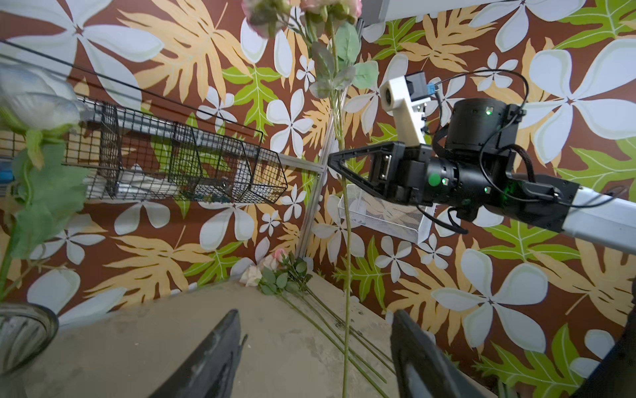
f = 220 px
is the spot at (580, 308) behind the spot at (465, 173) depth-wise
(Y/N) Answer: Y.
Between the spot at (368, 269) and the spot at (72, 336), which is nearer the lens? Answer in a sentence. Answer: Weighing the spot at (72, 336) against the spot at (368, 269) for camera distance, the nearer is the spot at (72, 336).
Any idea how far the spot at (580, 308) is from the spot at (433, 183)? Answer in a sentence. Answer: Between the spot at (580, 308) and the spot at (433, 183), the distance is 59.6 centimeters.
